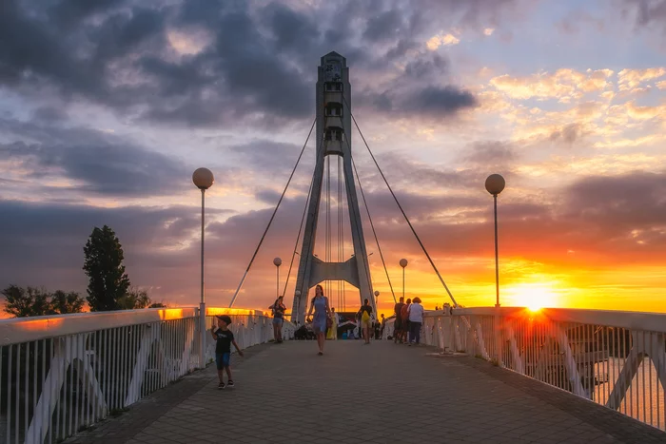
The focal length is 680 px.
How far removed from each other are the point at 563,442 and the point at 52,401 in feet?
14.3

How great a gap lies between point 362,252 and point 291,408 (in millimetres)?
32860

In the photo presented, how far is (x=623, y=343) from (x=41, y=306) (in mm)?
61112

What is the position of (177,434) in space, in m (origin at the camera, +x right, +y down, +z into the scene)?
(-1.45, 1.99, 6.33)

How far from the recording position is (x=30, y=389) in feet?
17.1

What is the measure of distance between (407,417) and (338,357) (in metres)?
8.14

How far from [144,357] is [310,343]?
45.2 ft

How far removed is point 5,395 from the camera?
4770mm

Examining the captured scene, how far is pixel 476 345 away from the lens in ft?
46.1

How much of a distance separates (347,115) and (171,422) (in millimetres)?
36737

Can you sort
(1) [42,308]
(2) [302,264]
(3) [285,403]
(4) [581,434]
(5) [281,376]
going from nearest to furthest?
(4) [581,434] < (3) [285,403] < (5) [281,376] < (2) [302,264] < (1) [42,308]

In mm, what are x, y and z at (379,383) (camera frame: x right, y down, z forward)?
(672, 2355, 9891)

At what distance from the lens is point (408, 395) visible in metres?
8.68

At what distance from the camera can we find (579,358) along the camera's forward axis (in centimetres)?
789

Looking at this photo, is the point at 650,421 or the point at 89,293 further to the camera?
the point at 89,293

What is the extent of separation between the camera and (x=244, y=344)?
1750 cm

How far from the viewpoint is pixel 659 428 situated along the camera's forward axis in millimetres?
6070

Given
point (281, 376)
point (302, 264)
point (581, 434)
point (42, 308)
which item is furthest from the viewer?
point (42, 308)

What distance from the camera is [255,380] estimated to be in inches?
410

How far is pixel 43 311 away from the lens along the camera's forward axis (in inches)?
2352

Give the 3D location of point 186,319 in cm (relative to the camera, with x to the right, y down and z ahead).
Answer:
(-239, 159, 1103)

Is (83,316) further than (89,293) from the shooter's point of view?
No

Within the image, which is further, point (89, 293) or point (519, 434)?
point (89, 293)
